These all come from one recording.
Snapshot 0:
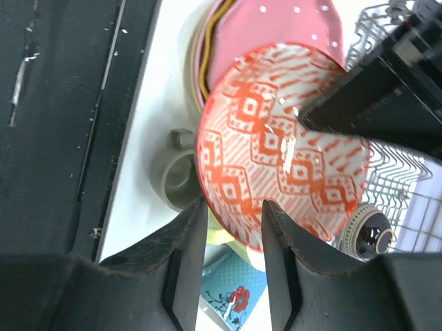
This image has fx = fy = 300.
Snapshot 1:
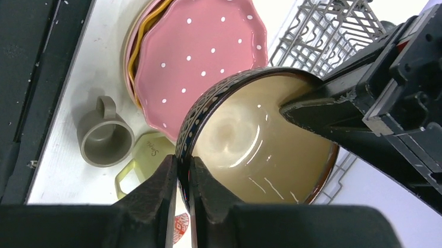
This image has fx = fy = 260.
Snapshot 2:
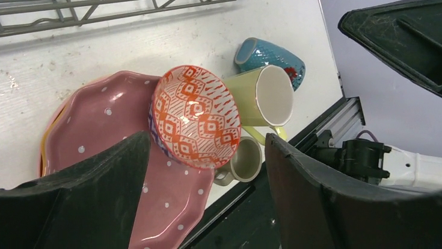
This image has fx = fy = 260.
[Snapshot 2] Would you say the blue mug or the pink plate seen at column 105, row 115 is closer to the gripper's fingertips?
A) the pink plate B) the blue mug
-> A
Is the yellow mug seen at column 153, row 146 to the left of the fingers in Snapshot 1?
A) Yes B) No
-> A
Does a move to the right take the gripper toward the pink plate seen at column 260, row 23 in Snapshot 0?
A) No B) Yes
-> B
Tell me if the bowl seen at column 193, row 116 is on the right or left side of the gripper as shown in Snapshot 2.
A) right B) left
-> B
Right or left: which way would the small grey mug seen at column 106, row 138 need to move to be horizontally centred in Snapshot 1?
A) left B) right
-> B
